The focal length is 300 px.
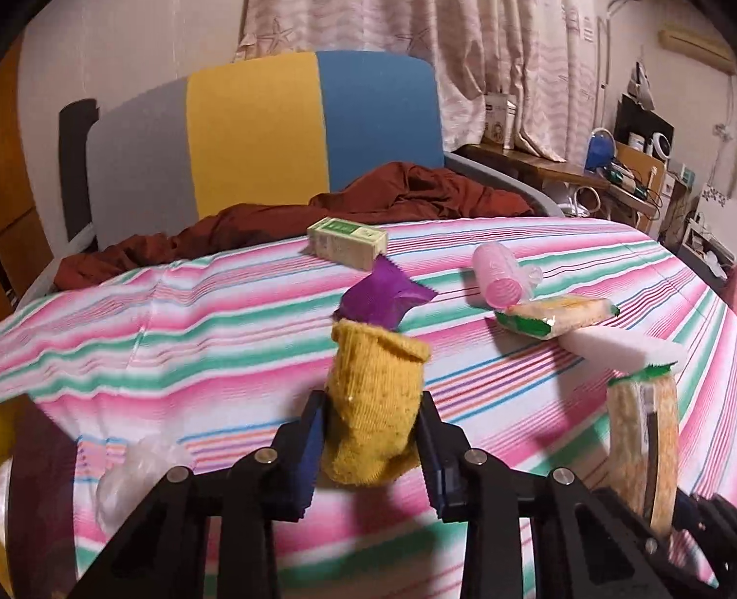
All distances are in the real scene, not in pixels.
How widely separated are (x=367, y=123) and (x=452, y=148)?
0.419m

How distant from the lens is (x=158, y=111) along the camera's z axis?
1.826 ft

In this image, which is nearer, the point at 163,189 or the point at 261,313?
the point at 261,313

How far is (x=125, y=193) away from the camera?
60.9 centimetres

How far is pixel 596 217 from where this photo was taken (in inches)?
36.01

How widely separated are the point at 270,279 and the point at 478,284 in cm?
18.8

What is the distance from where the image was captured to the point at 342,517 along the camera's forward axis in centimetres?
10.7

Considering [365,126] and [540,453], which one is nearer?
[540,453]

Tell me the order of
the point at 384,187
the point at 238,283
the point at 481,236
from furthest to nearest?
the point at 384,187 > the point at 481,236 > the point at 238,283

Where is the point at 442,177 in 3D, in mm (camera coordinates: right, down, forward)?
(147, -244, 549)

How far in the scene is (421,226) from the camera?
0.354m

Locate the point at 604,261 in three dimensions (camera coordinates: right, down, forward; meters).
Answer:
(0.327, -0.060, 0.317)

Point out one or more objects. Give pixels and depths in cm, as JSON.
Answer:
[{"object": "yellow sock", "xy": [374, 414], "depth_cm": 8.9}]

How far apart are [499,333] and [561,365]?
5.5 centimetres

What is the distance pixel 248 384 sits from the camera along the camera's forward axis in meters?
0.166

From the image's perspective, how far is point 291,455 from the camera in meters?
0.075

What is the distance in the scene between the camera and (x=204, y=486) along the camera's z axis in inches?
2.42

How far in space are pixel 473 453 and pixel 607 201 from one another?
1849 millimetres
